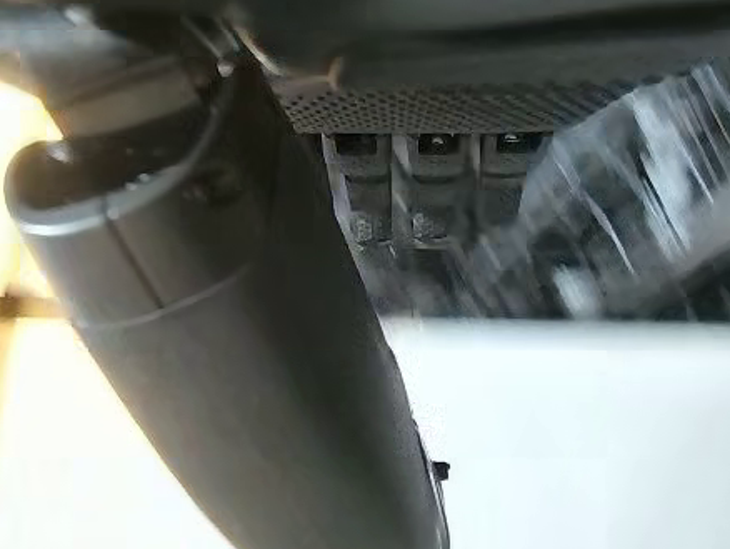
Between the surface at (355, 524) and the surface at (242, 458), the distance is 2 cm.
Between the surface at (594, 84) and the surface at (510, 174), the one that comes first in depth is the surface at (594, 84).
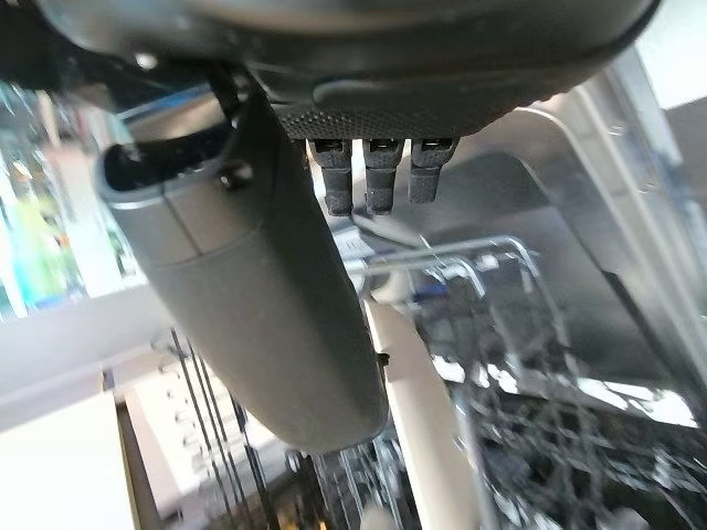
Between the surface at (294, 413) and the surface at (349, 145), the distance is 9 cm.
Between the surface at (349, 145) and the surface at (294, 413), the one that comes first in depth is the surface at (294, 413).
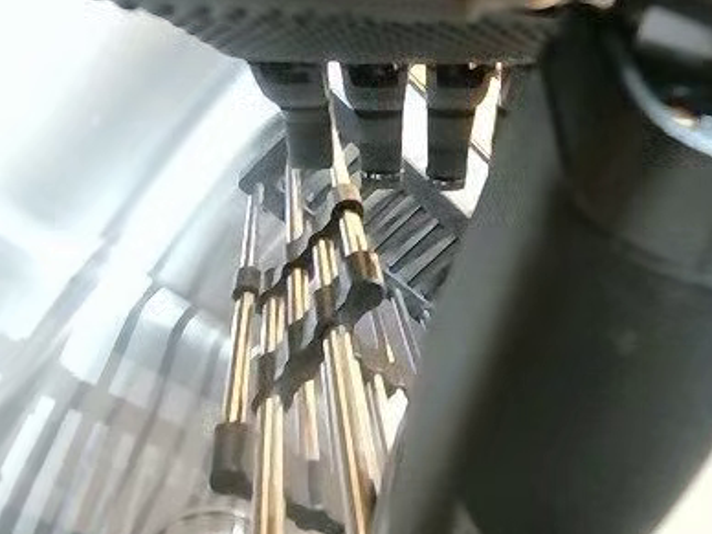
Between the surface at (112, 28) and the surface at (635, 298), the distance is 33 cm.
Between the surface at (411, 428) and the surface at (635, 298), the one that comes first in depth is the surface at (635, 298).
